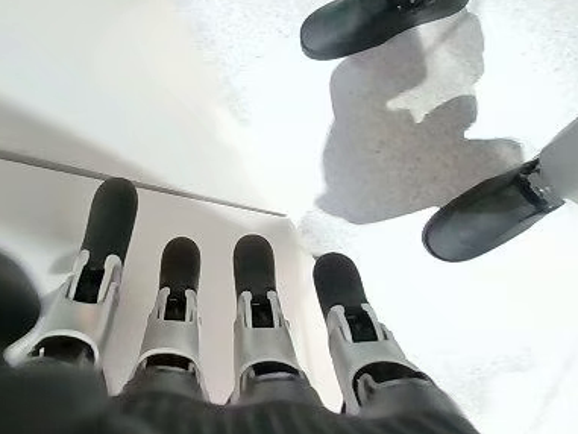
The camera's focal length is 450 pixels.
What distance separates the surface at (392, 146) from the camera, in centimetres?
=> 56.2 centimetres
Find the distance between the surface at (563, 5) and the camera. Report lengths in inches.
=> 21.7 inches
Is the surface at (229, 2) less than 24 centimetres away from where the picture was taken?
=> No
